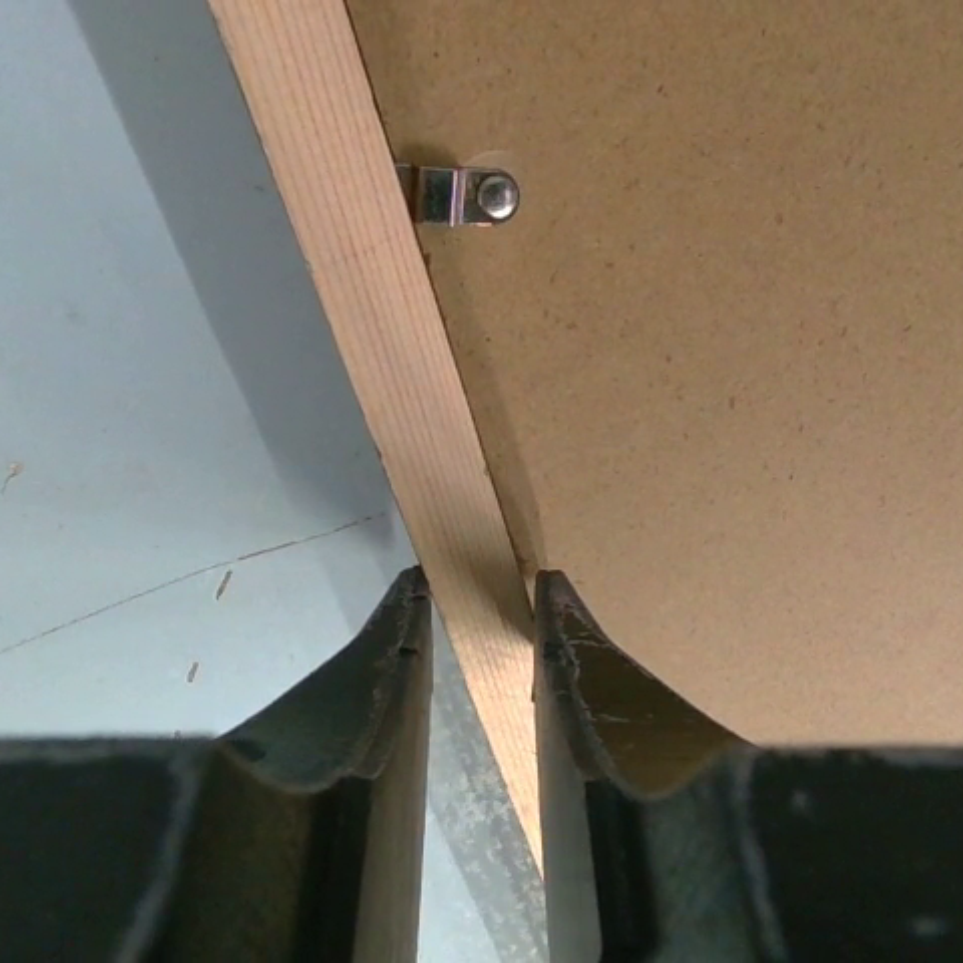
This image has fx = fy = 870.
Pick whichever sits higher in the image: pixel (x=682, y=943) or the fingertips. In the image, the fingertips appear higher than pixel (x=682, y=943).
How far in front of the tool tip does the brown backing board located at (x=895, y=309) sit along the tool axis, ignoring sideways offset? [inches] Still 1.6 inches.
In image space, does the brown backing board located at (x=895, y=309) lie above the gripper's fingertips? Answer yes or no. Yes.
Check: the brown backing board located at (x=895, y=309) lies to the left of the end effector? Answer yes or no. No
